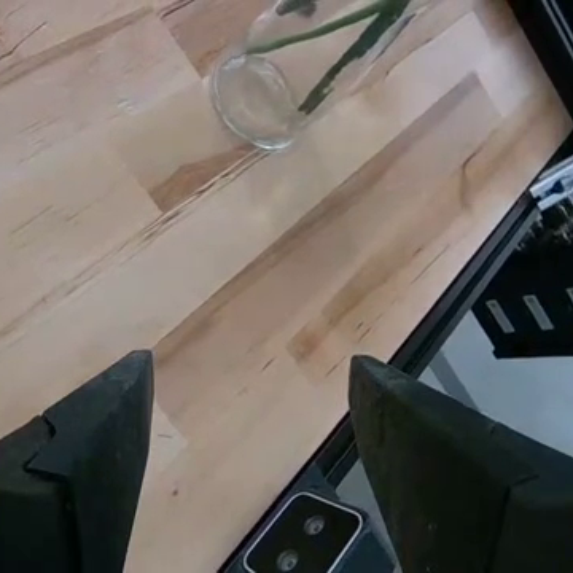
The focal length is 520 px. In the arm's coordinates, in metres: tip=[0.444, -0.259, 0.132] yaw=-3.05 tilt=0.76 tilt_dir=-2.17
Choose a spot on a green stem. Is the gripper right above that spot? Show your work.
Green stem: at (280, 45)
Spot straight below the gripper: (86, 390)
Gap right in the picture ≈ 0.075 m
Gap up in the picture ≈ 0.165 m
Picture right, in the arm's axes = (cos(yaw), sin(yaw)) = (cos(-3.05), sin(-3.05)) = (-0.996, -0.091)
Picture up, in the arm's axes = (-sin(yaw), cos(yaw)) = (0.091, -0.996)
Move = gap right * picture right + gap up * picture up = 0.075 * (-0.996, -0.091) + 0.165 * (0.091, -0.996) = (-0.060, -0.171) m
Target = tip + move = (0.444, -0.259) + (-0.060, -0.171) = (0.384, -0.430) m
Distance to move = sqrt((-0.060)^2 + (-0.171)^2) = 0.181 m
Lined up (within 0.02 m)? 0.181 >= 0.02, so no
